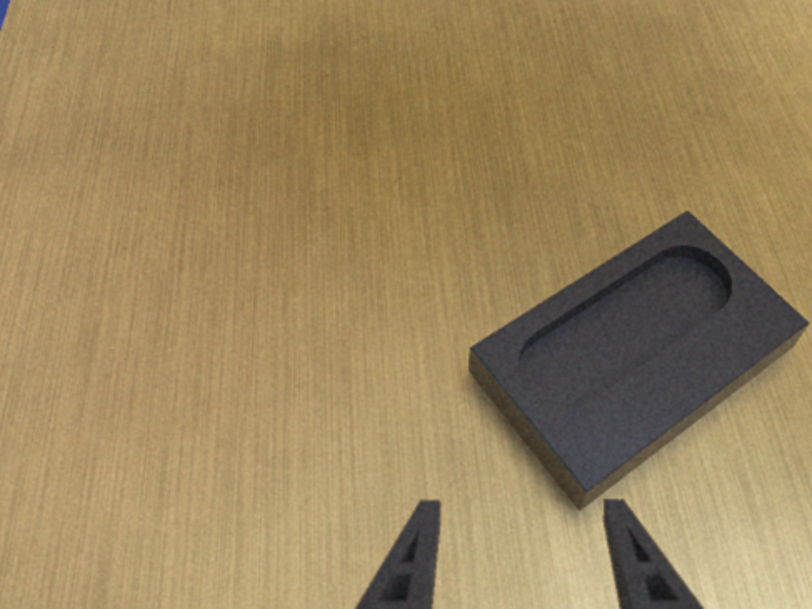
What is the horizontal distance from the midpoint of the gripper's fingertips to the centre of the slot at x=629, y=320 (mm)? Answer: 75
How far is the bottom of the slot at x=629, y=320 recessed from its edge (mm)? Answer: 6
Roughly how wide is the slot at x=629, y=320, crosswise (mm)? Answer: 24
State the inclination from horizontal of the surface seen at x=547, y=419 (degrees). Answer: 0
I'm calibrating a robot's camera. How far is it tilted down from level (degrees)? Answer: 58
